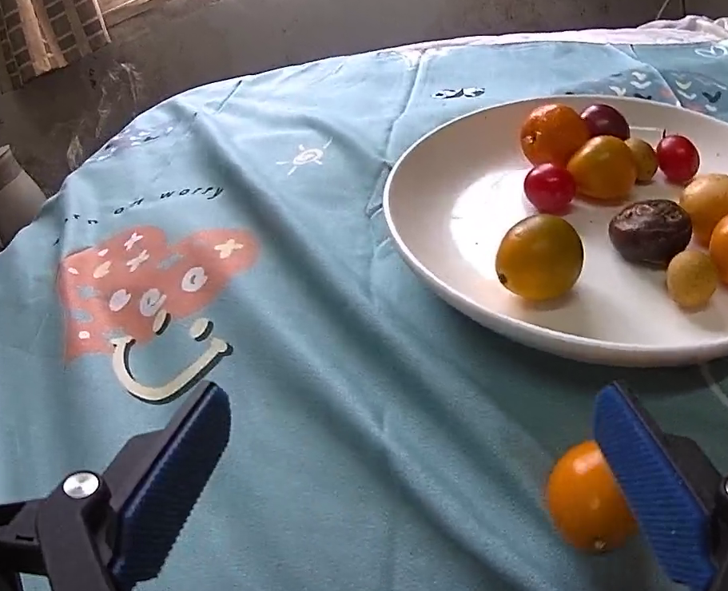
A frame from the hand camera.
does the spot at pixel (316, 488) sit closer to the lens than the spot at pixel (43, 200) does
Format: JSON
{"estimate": true}

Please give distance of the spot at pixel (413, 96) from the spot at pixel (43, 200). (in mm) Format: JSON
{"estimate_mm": 784}

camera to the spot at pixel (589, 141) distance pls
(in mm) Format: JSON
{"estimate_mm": 255}

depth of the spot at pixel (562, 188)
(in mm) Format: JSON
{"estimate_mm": 256}

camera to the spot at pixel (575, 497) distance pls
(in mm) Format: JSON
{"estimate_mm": 128}

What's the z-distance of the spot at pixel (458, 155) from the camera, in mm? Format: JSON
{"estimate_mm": 310}

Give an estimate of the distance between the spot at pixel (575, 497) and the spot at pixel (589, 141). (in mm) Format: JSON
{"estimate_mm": 209}

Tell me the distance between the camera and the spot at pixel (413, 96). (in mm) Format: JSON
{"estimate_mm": 465}

